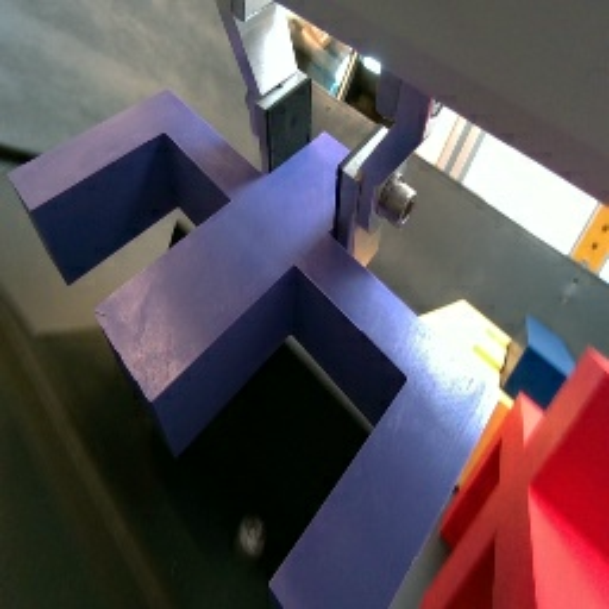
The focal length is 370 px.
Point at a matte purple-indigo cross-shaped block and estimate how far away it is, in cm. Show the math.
Location: (193, 327)
Opposite edges: (154, 417), (378, 281)
Size in pixels = √((378 - 154)² + (417 - 281)²) = 262 px
Real size ≈ 9.6 cm
Depth = focal length × real size / size in pixels = 370 × 9.6 / 262 = 13.6 cm
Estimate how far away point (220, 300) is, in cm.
14.8
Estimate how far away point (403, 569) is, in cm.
10.8
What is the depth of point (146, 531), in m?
0.113
